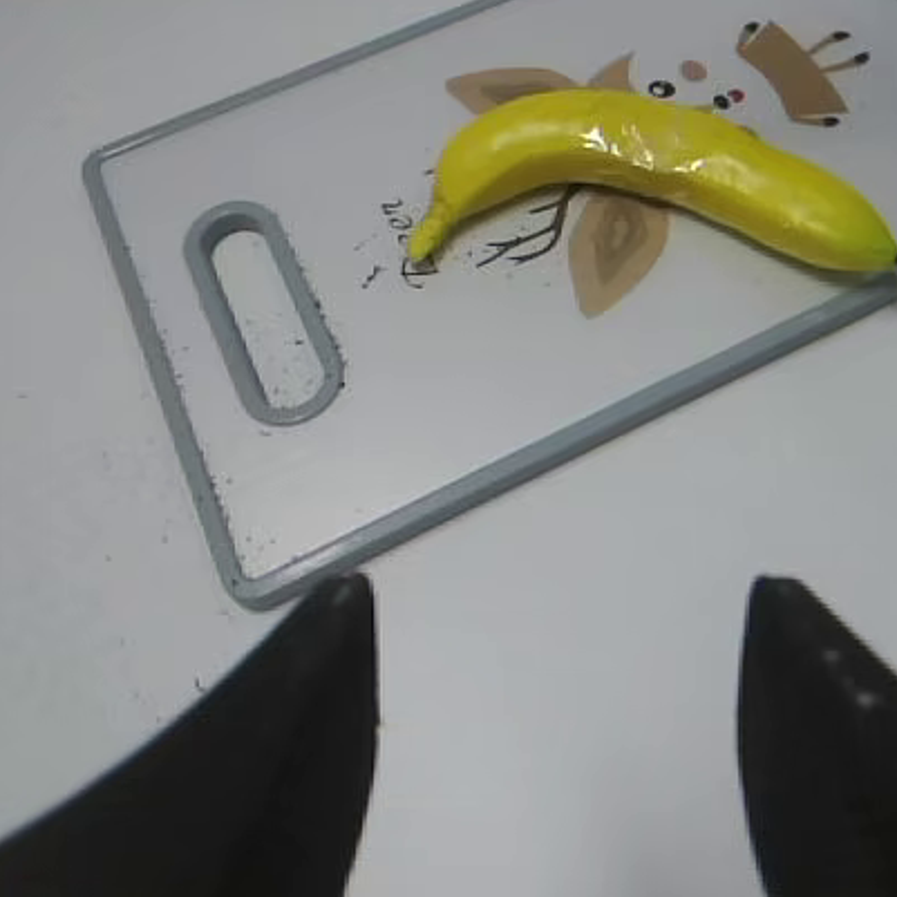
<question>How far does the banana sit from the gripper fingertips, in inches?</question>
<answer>That's about 12 in.</answer>
